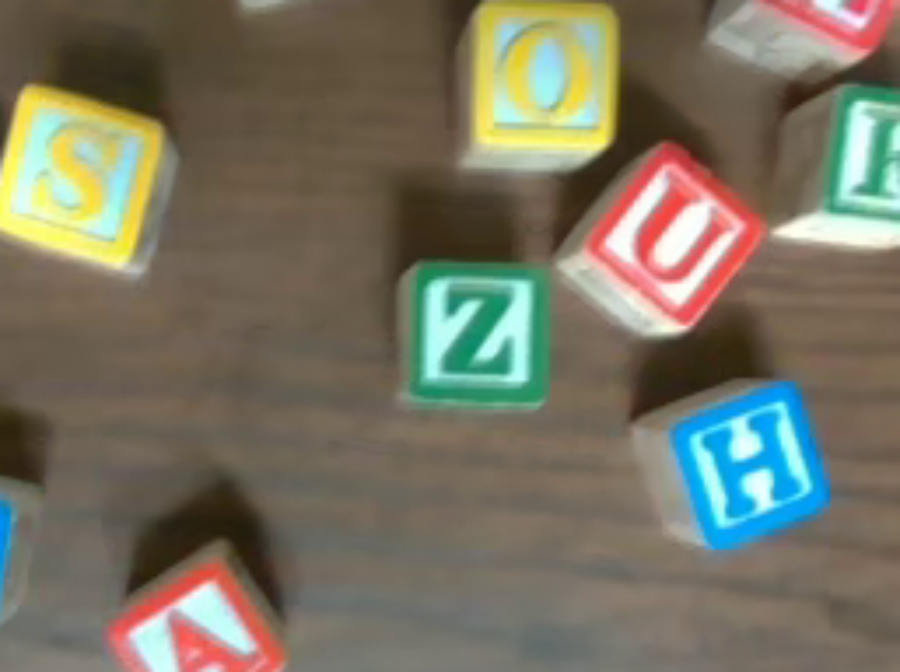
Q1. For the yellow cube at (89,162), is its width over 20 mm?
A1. Yes.

